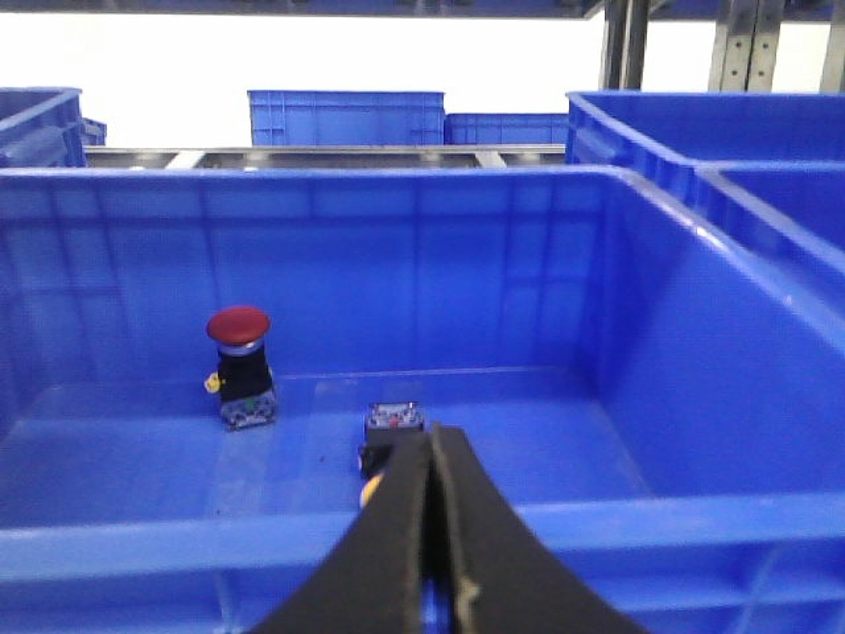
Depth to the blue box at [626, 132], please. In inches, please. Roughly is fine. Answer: 21 inches
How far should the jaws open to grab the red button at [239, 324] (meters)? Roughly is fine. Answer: 0.04 meters
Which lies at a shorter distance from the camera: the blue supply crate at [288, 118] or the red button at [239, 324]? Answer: The red button
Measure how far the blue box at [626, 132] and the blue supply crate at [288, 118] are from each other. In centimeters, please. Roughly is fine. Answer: 84 centimeters
